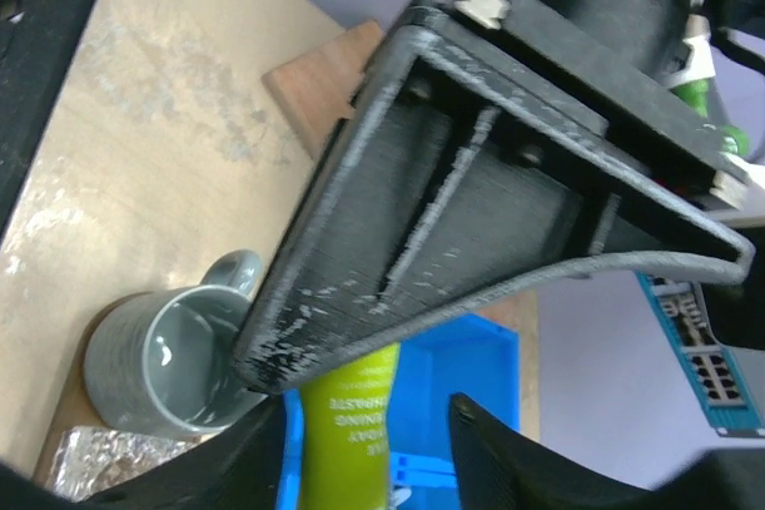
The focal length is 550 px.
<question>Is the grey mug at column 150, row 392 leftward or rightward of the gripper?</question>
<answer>Left.</answer>
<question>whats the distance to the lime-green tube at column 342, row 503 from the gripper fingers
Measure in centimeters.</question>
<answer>2.8 centimeters.</answer>
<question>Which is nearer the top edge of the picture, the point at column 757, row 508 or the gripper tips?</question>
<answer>The gripper tips.</answer>
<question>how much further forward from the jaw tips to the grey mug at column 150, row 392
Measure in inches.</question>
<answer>3.6 inches.</answer>
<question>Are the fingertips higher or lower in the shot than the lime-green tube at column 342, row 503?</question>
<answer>Higher.</answer>
